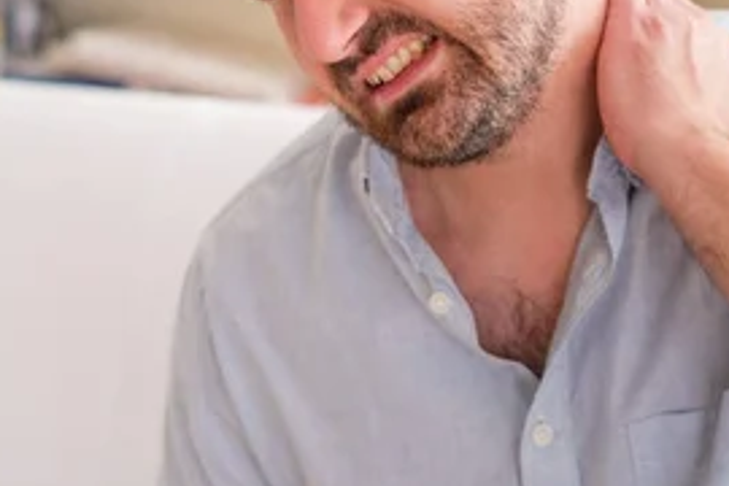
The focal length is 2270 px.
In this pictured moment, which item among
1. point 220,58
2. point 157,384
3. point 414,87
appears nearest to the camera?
point 414,87

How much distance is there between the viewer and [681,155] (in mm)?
1429

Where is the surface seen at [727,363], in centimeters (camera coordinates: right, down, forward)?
(24, 8, 149)

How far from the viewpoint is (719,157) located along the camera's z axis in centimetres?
141

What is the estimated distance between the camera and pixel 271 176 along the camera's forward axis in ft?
5.43

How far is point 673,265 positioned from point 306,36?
29 centimetres

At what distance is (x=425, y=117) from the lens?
146cm

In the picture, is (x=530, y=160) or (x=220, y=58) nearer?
(x=530, y=160)

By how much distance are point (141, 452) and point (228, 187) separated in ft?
0.76

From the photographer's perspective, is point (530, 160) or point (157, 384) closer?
point (530, 160)

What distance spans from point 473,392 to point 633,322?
0.40 feet

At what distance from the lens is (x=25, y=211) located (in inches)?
76.7

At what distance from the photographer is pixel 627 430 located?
1491 millimetres

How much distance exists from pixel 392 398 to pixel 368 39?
0.85 ft

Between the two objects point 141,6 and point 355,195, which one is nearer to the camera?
point 355,195

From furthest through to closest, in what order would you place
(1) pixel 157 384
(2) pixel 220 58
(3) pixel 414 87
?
(2) pixel 220 58 → (1) pixel 157 384 → (3) pixel 414 87

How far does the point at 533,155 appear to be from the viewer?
1.54 metres

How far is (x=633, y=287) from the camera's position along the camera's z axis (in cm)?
151

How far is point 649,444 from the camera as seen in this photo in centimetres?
149

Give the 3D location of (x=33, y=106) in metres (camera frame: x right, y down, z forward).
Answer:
(-0.28, -0.12, 1.96)

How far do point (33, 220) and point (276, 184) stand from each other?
1.21 ft

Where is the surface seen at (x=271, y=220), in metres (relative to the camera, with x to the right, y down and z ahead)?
(-0.07, -0.02, 1.63)

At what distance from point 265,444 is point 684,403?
0.31 m
